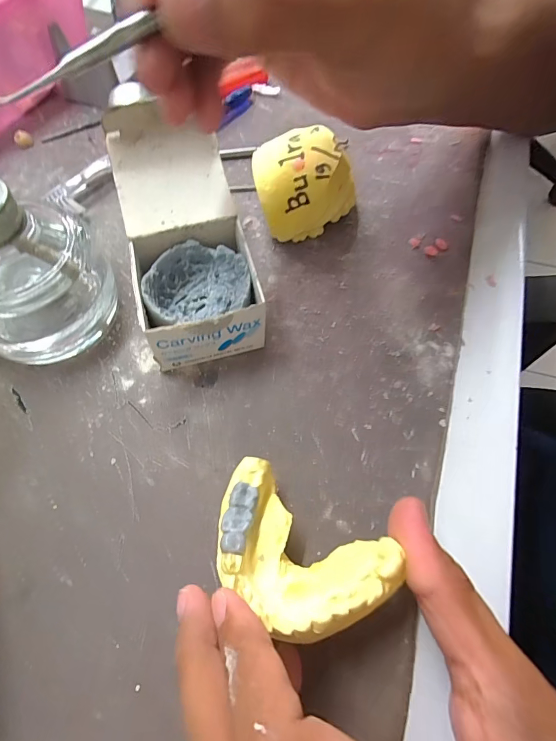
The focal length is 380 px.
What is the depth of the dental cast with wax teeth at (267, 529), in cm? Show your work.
Edges: (228, 483), (399, 589)
Actual size ≈ 6.9 cm
Size in pixels = √((399 - 228)² + (589 - 483)²) = 201 px
Distance from the camera = focal length · actual size / size in pixels = 380 · 6.9 / 201 = 13.0 cm
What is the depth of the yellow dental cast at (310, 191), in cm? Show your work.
Edges: (288, 130), (320, 235)
Actual size ≈ 6.1 cm
Size in pixels = √((320 - 288)² + (235 - 130)²) = 110 px
Distance from the camera = focal length · actual size / size in pixels = 380 · 6.1 / 110 = 21.1 cm
